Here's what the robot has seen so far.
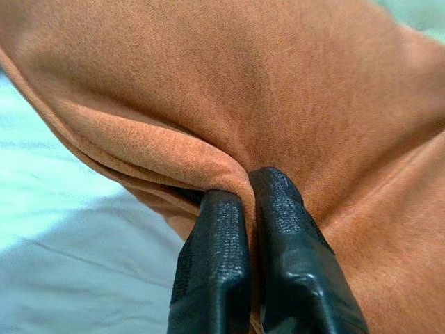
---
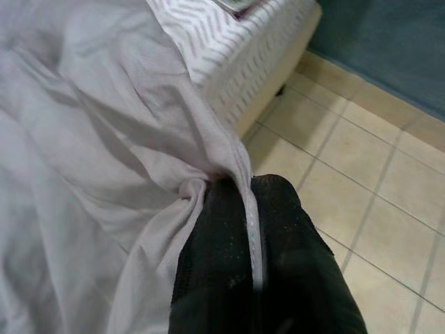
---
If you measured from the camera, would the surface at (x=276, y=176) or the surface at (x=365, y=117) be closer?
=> The surface at (x=276, y=176), I think.
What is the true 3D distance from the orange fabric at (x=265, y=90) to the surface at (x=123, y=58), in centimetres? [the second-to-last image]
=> Roughly 4.8 centimeters in a straight line.
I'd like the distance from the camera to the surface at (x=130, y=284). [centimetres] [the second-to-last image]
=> It's 31.6 centimeters away.
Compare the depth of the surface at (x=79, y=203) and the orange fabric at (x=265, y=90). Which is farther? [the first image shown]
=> I think the surface at (x=79, y=203).
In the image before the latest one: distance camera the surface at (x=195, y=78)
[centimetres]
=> It's about 9.2 centimeters away.
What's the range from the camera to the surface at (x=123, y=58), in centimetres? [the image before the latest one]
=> 8.7 centimeters from the camera.
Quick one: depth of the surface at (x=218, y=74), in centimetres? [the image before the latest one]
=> Approximately 9.4 centimeters.
